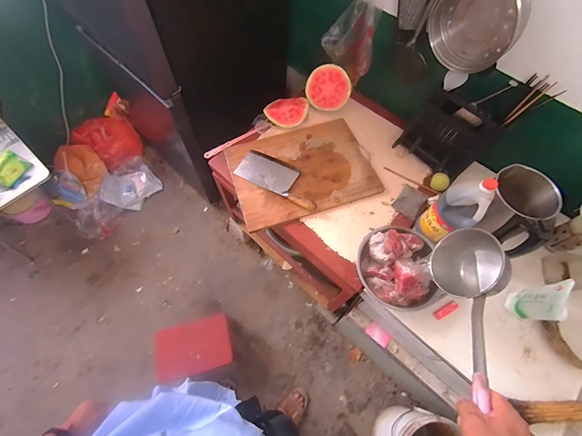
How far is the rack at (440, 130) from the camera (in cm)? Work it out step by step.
Opposite edges: (471, 104), (425, 163)
Actual size ≈ 26.2 cm
Size in pixels = √((471 - 425)² + (163 - 104)²) = 75 px
Focal length ≈ 270 px
Distance = focal length · actual size / size in pixels = 270 · 26.2 / 75 = 94.3 cm
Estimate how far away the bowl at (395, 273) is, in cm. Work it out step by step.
Opposite edges: (364, 237), (443, 297)
Actual size ≈ 28.5 cm
Size in pixels = √((443 - 364)² + (297 - 237)²) = 99 px
Distance = focal length · actual size / size in pixels = 270 · 28.5 / 99 = 77.7 cm
